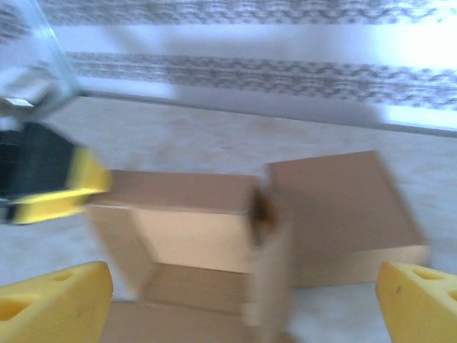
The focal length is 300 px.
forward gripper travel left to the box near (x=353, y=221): 0.20 meters.
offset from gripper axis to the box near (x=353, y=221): 0.12 meters right / 0.13 meters down.
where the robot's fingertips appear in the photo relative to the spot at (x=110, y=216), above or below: Below.
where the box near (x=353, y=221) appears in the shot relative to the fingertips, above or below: Above.
